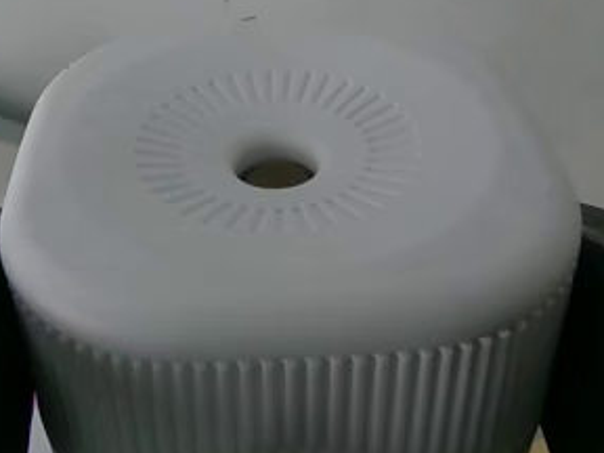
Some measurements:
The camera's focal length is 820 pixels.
The 3D distance between point [475, 131] and point [537, 351] comes to 0.9 inches.
The camera depth at point [561, 231] is 3.0 inches.
The distance of point [443, 428] from point [240, 238] is about 1.0 inches.
Measured in 3D, the distance from point [561, 231] to point [179, 238] is 1.3 inches.
In camera coordinates, point [443, 428] has a depth of 3.0 inches.
